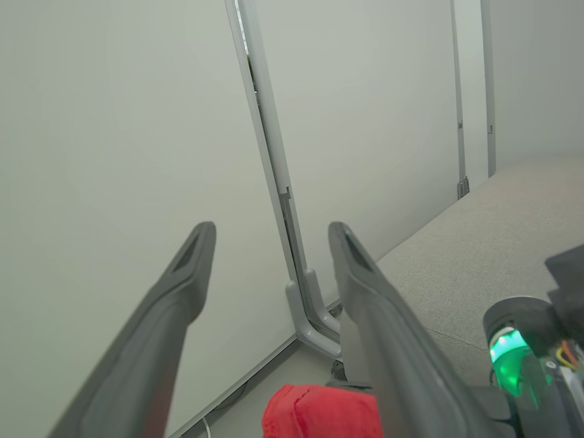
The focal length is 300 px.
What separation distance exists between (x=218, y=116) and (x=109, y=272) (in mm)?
391

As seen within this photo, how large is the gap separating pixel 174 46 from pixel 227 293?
55.5 centimetres

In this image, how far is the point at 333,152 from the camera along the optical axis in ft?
2.97

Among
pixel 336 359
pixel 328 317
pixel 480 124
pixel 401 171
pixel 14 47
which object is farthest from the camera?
pixel 480 124

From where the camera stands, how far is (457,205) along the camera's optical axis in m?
0.86

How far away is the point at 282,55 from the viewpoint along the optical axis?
2.416 ft

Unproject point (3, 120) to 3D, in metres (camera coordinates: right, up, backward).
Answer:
(-0.443, 0.152, -0.420)

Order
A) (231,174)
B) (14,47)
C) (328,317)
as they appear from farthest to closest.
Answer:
(328,317)
(231,174)
(14,47)

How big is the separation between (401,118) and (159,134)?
886 millimetres

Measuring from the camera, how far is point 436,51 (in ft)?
3.99

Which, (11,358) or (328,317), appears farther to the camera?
(328,317)

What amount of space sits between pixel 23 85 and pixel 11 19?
0.10 meters

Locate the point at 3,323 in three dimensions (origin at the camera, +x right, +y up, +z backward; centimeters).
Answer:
(-46.7, -17.1, -45.1)

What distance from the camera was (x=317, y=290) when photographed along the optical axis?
0.93 metres

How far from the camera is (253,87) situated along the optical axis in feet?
2.30

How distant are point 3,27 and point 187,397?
31.00 inches

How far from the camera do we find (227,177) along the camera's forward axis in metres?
0.69

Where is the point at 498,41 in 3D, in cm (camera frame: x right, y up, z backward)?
(85.9, 73.9, -121.0)

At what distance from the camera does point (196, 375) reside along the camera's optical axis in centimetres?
69.6

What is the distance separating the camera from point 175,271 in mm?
82

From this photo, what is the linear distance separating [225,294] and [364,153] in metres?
0.63

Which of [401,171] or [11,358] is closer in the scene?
[11,358]
